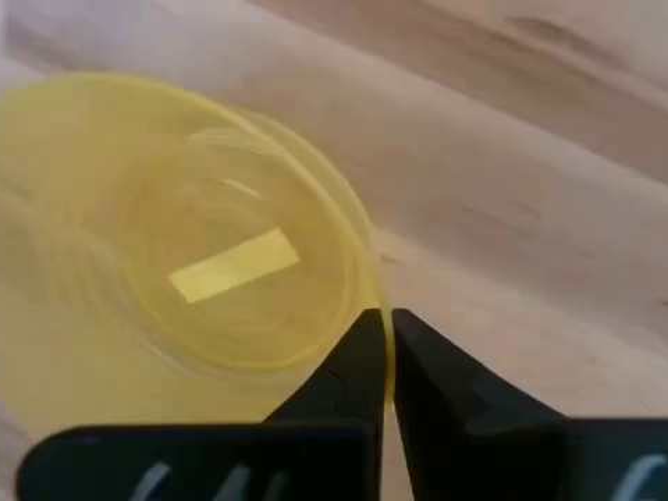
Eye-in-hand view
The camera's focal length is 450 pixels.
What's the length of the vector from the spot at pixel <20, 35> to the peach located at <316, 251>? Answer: This photo doesn't show any peach.
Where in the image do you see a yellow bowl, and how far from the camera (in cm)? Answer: <159, 265>, 15.5 centimetres
